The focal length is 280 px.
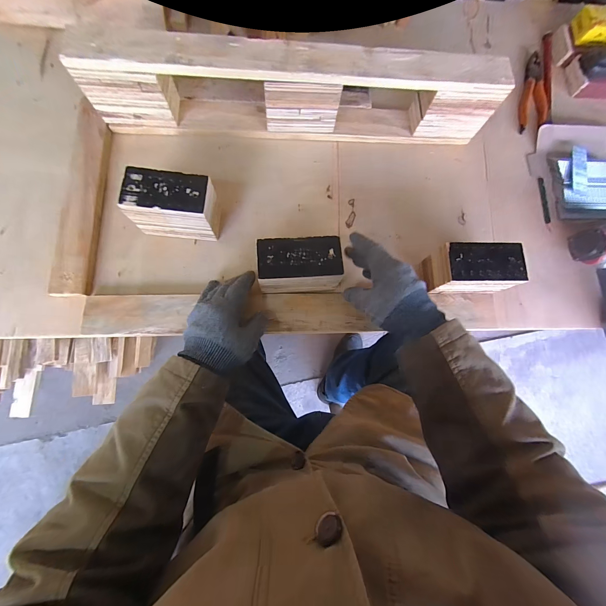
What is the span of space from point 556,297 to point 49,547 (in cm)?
75.6

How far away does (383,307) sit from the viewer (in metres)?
0.340

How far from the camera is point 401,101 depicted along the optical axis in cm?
52.1

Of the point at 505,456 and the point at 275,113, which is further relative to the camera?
the point at 275,113

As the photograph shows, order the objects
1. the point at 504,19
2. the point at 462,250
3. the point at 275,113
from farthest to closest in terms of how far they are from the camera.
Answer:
the point at 504,19, the point at 275,113, the point at 462,250

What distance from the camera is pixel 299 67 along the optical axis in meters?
0.403

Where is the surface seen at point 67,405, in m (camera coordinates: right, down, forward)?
(-0.794, 0.345, 0.937)

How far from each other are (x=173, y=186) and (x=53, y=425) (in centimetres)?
101.4

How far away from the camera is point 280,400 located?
533 mm

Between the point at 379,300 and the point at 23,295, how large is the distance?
1.760 feet

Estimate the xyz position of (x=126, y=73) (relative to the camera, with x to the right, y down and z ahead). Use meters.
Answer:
(-0.248, -0.323, 0.392)

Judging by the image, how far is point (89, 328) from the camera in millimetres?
412

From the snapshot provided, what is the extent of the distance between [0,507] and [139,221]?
121.5 centimetres

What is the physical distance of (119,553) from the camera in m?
0.240

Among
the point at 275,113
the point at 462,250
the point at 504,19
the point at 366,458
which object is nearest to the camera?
the point at 366,458

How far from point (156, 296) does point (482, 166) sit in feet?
2.076

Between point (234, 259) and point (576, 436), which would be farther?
point (576, 436)

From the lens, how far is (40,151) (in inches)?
18.40

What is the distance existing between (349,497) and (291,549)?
2.28 inches

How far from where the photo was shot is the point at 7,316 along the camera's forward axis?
1.383 ft

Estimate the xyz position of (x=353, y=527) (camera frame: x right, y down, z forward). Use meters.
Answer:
(0.037, 0.166, 0.207)

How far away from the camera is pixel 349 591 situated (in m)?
0.161

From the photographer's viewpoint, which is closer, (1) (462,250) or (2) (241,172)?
(1) (462,250)
